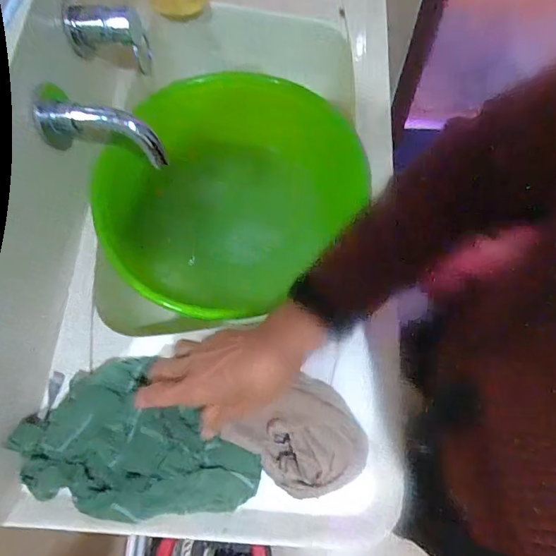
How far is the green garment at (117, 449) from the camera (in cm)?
47.1
